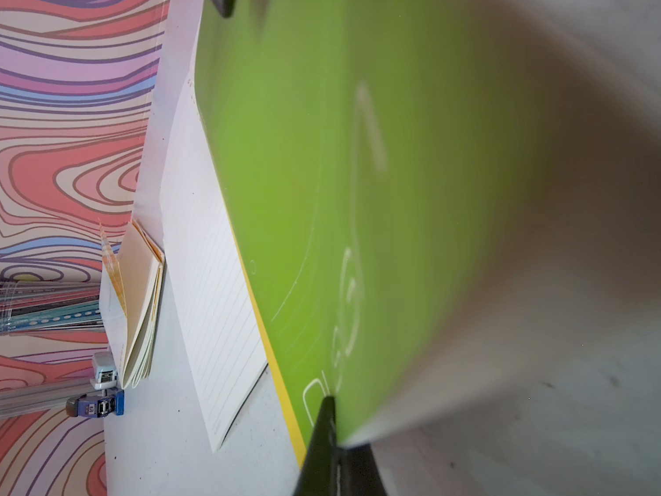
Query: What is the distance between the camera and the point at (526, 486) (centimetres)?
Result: Around 7.3 cm.
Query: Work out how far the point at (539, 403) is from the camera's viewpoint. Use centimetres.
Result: Around 7.2 cm.
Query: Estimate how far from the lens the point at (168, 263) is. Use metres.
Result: Around 0.314 m.
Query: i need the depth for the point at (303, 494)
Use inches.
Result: Around 2.4 in.
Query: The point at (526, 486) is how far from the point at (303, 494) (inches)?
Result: Around 2.2 in.
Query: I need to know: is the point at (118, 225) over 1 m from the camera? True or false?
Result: False.
